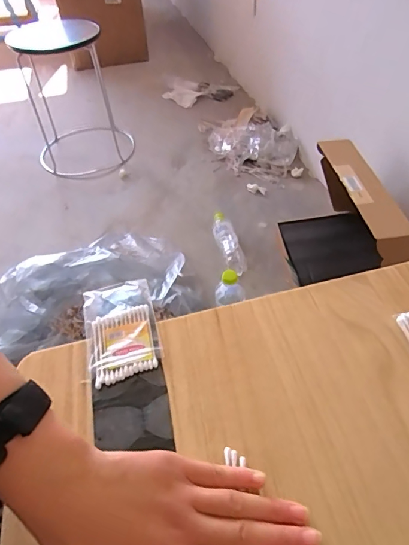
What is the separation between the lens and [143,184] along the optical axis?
151.7 centimetres

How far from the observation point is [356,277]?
43.5 centimetres

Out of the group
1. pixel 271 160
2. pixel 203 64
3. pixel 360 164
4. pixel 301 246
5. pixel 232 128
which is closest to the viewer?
pixel 360 164

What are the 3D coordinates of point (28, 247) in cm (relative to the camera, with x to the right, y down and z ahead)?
(-56.9, -9.0, 139.4)

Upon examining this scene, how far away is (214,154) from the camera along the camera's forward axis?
157.2cm

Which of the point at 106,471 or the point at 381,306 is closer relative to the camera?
the point at 106,471

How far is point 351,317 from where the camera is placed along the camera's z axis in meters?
0.402

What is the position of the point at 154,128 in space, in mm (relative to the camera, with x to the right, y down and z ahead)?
(-208, -624, 1755)

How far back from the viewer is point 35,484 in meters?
0.263

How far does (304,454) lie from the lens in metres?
0.324

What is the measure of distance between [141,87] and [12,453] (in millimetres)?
2047

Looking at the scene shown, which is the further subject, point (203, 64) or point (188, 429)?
point (203, 64)

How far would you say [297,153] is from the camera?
4.806ft

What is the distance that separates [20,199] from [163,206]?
55.3 centimetres

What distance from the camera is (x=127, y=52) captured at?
7.117 ft

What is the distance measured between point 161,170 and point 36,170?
48.5cm

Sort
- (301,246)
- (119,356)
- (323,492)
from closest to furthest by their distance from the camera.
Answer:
(323,492), (119,356), (301,246)

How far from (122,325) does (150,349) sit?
4.0cm

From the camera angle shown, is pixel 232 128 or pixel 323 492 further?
pixel 232 128

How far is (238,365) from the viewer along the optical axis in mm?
379

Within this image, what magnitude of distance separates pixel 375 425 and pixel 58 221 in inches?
51.08

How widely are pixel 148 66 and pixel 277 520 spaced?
2.368 metres

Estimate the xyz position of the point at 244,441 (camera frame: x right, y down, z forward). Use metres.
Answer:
(0.032, 0.131, 0.335)
